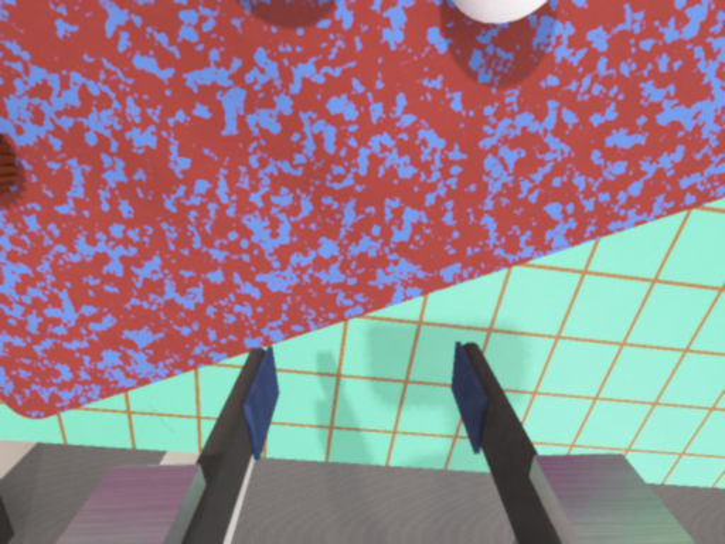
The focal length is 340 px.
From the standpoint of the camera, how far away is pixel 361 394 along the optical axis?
17.5 cm

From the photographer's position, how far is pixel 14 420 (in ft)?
0.567

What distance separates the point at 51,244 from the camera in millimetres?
140

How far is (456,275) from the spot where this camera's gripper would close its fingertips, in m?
0.068

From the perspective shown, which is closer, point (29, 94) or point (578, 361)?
point (29, 94)

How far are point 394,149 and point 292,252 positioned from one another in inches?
2.32

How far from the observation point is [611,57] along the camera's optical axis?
4.80 inches

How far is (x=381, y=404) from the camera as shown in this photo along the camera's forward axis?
178 mm

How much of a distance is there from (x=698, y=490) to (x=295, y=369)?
213.8 centimetres

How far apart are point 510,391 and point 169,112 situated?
197 millimetres

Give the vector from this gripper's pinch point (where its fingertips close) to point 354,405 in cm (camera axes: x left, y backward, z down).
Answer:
(0.5, -7.3, 4.0)

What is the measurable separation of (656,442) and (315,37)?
26.9 cm

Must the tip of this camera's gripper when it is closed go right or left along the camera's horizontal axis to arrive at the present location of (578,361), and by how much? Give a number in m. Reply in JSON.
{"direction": "right", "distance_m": 0.108}

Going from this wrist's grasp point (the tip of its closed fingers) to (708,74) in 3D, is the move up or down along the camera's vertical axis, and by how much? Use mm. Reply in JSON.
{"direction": "up", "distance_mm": 102}

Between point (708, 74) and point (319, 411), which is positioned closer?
point (708, 74)

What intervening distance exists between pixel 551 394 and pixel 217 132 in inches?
7.85

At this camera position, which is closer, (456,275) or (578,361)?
(456,275)

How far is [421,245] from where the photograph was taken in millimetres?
146

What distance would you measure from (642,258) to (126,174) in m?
0.218

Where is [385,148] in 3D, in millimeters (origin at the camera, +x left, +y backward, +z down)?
(-9, -130, -47)

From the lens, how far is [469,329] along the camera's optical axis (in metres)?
0.163

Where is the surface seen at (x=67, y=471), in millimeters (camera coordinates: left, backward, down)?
(1101, -1274, 742)

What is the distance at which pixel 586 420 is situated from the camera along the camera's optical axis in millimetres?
188

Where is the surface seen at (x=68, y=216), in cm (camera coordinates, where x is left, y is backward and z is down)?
(11.7, -13.6, -2.2)

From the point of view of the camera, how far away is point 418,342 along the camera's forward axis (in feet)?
0.539
